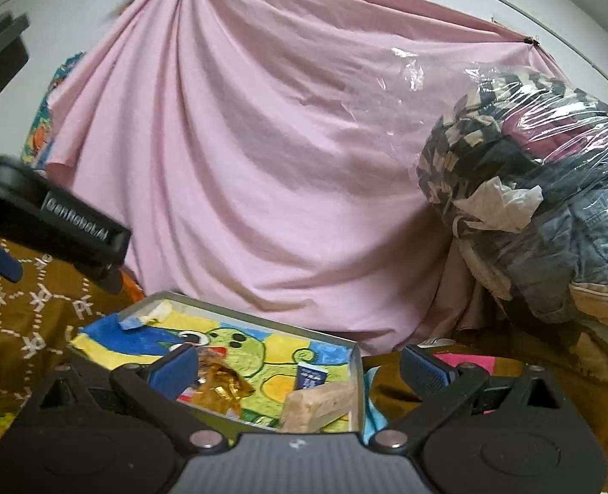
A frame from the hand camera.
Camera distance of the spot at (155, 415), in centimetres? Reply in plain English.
The camera sees the spot at (155, 415) at a depth of 6 cm.

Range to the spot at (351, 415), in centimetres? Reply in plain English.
Relative to the camera, the spot at (351, 415) sits at a depth of 34 cm.

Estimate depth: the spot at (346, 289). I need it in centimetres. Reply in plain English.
The spot at (346, 289) is at a depth of 54 cm.

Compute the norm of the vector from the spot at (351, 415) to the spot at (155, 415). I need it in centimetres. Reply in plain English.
The distance from the spot at (351, 415) to the spot at (155, 415) is 33 cm.

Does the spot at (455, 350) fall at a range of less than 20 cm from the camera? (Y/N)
N.

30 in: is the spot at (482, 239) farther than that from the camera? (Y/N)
N.

